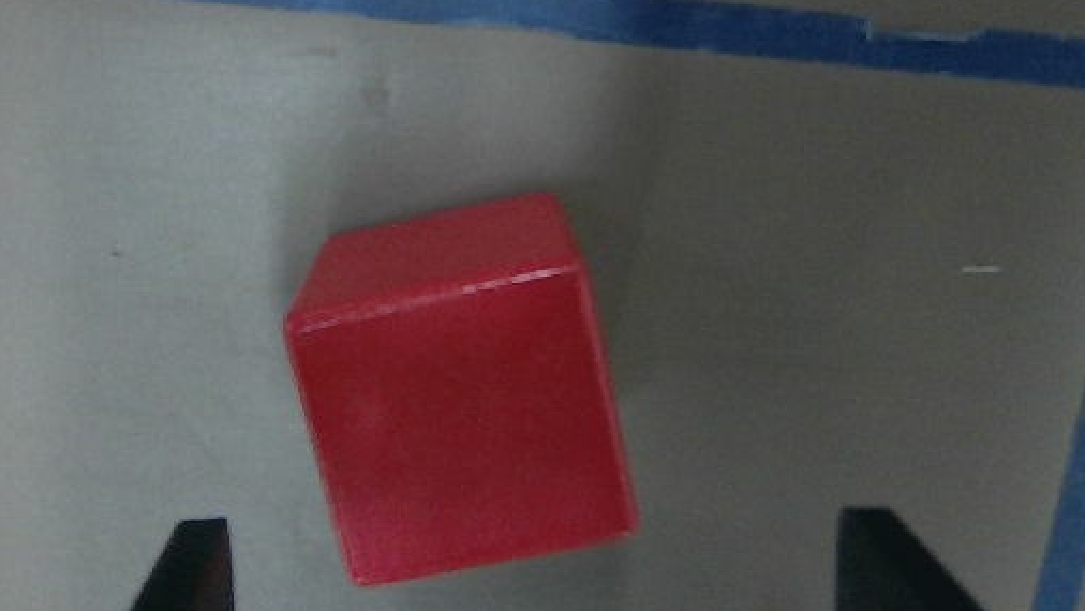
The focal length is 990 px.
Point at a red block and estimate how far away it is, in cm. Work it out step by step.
Pixel: (464, 393)
Edges: (308, 421), (604, 360)
Span in the image = √((604 - 308)² + (421 - 360)²) = 302 px
True span ≈ 4.8 cm
Depth = focal length × true span / span in the image = 990 × 4.8 / 302 = 15.7 cm
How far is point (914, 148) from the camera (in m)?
0.196
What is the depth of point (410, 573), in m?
0.163
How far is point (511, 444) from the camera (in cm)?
15.8
